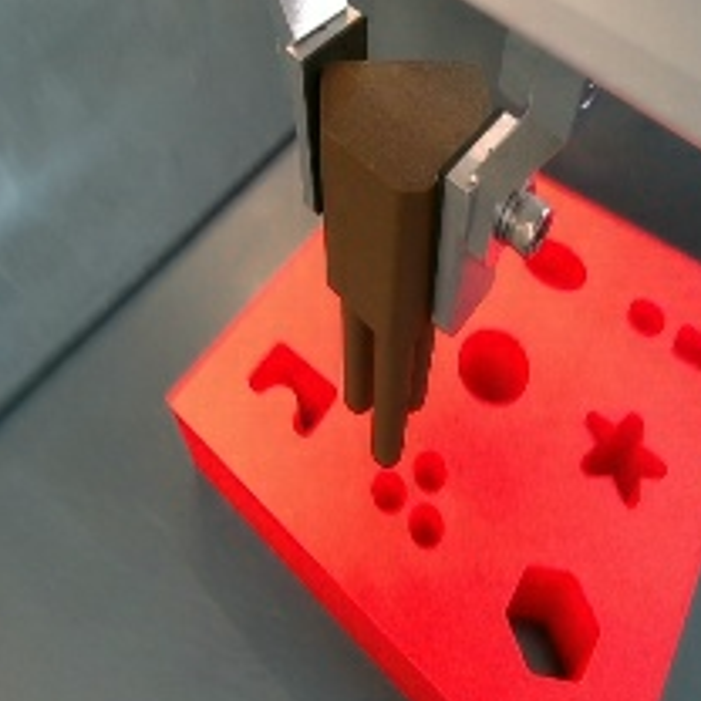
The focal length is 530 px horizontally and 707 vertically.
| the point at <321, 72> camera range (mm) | 125 |
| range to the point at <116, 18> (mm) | 375 |
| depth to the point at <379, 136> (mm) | 113 |
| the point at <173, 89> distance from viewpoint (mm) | 391 |
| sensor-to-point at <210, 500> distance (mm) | 290 |
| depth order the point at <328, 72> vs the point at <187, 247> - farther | point at <187, 247> |
